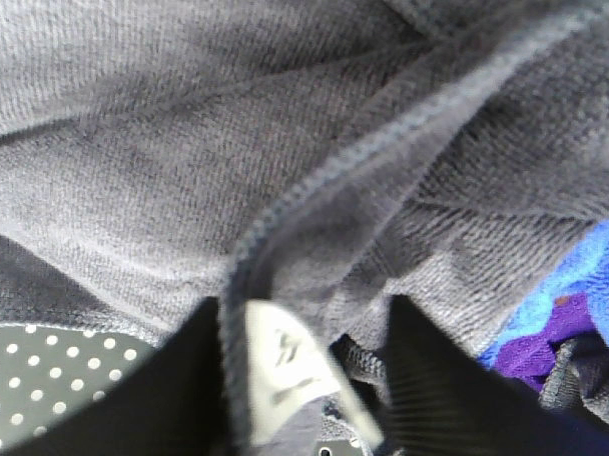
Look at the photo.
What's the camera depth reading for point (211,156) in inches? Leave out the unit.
4.6

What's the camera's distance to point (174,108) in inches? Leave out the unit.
4.6

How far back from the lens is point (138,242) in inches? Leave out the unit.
5.2

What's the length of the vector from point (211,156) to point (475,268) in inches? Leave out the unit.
2.7

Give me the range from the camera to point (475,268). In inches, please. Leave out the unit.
4.8

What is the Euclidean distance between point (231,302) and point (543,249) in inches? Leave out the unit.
2.8

